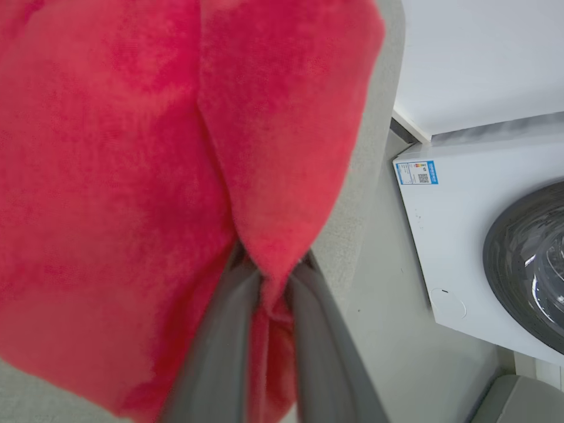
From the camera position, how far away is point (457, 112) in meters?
0.729

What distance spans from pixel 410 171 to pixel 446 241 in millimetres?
210

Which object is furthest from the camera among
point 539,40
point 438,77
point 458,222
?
point 458,222

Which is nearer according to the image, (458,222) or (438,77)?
(438,77)

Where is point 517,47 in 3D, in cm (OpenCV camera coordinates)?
(43.7, -30.3, 52.9)

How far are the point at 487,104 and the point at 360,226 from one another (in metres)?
0.635

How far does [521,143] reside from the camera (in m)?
0.606

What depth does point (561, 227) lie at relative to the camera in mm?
563

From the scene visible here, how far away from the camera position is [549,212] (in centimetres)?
56.1

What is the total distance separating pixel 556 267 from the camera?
60.2 cm

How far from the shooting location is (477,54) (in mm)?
568

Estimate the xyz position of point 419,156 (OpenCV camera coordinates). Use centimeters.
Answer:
(36.4, -14.6, 77.3)

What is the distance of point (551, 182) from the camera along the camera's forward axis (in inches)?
22.31

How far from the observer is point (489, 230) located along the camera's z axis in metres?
0.687

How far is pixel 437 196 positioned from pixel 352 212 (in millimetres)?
618

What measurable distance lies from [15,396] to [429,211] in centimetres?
85.1

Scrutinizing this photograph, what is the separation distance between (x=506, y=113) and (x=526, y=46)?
0.189 metres

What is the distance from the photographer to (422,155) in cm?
77.0

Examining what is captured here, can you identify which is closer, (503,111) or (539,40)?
(539,40)

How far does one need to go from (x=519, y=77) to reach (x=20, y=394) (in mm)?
846

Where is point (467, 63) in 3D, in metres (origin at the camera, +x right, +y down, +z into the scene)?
(0.383, -0.306, 0.594)

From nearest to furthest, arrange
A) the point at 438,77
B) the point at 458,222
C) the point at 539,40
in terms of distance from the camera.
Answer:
1. the point at 539,40
2. the point at 438,77
3. the point at 458,222
